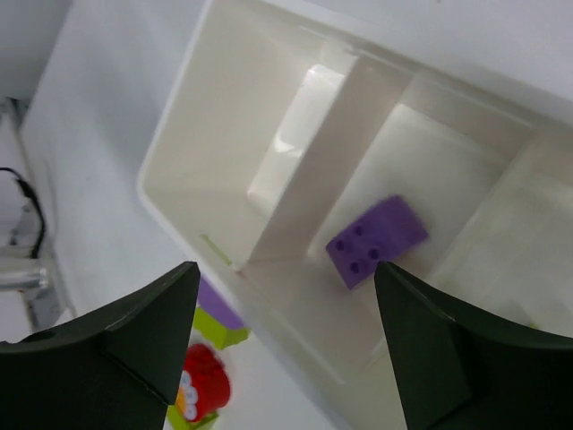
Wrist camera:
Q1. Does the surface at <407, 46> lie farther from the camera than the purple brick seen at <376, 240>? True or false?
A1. false

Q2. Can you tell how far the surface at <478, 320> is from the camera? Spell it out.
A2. three inches

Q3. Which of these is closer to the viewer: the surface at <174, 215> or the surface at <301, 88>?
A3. the surface at <174, 215>

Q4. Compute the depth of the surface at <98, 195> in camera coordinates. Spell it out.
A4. seventeen inches

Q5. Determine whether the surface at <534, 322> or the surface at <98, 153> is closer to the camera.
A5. the surface at <534, 322>

